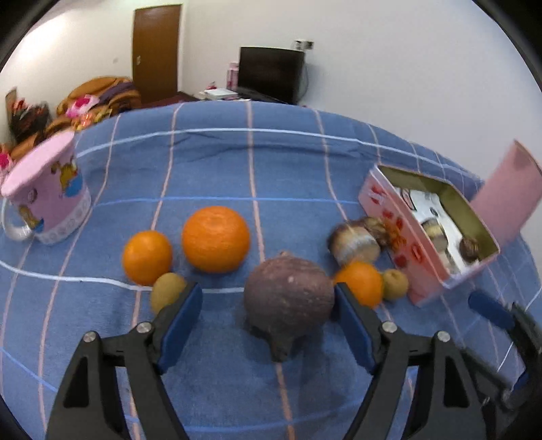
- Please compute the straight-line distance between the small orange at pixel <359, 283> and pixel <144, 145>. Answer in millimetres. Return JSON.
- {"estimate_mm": 256}
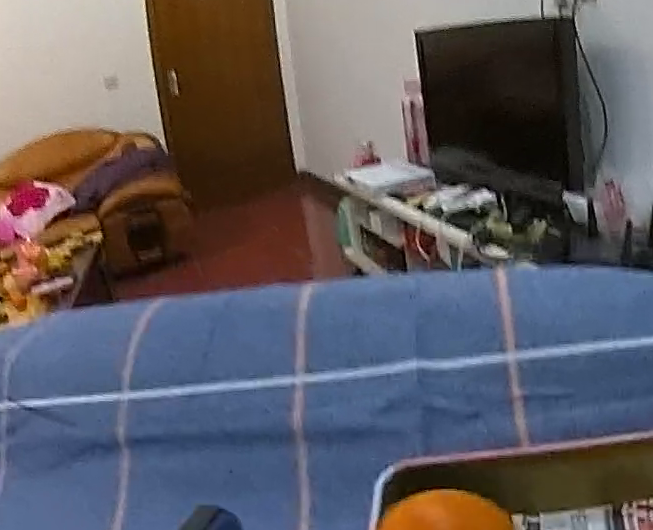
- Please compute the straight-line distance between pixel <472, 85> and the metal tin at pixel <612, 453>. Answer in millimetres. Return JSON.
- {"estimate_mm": 1709}
